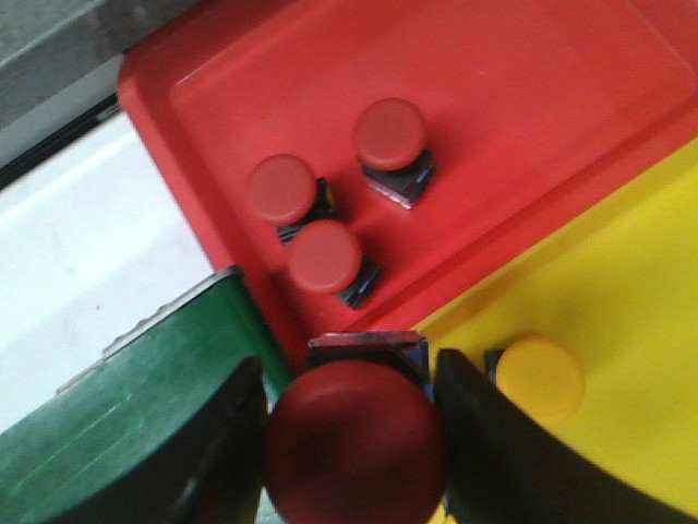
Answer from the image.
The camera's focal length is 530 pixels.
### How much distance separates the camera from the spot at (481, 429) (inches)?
~3 inches

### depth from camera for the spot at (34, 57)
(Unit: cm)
~31 centimetres

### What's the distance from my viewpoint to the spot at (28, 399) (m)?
~0.35 metres

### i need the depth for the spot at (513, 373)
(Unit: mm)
~238 millimetres

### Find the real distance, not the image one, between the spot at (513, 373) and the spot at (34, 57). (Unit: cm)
~31 centimetres

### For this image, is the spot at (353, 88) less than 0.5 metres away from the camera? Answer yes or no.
Yes

